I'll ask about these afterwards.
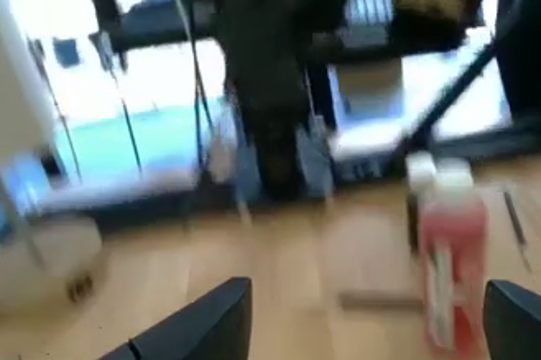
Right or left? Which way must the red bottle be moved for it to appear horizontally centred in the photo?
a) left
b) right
a)
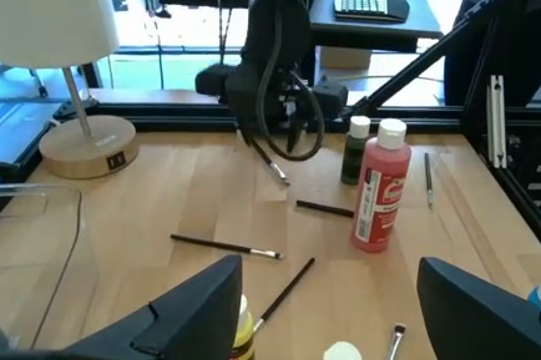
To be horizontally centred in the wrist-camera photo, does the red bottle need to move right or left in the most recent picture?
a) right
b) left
b)
